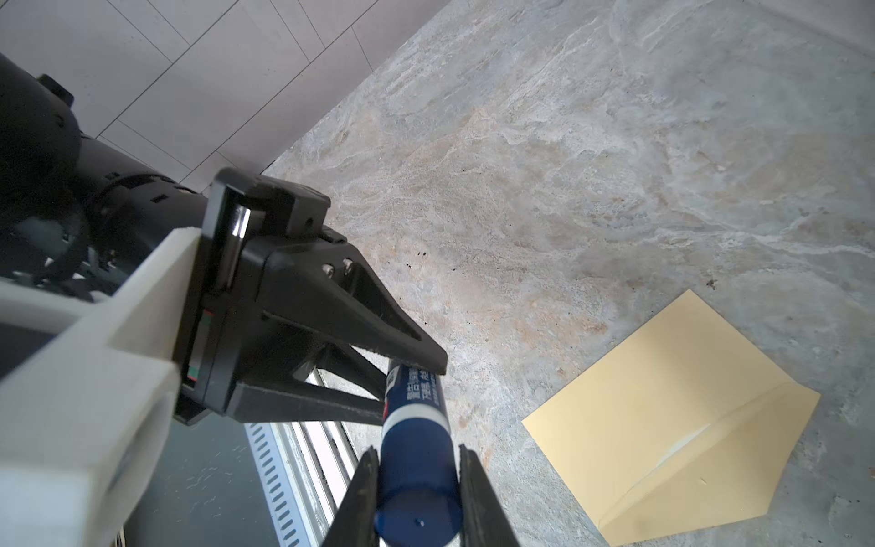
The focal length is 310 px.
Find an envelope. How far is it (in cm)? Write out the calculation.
Position in the image: (666, 437)
Opposite edges: (586, 512), (775, 363)
Size in the image = √((775 - 586)² + (512 - 363)²) = 241 px
Actual size ≈ 22.1 cm
Depth = focal length · actual size / size in the image = 310 · 22.1 / 241 = 28.4 cm
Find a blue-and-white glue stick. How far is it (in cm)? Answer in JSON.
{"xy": [417, 519], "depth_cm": 7.9}
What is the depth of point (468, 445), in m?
0.351
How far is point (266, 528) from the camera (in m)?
0.396
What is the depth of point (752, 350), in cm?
29.5
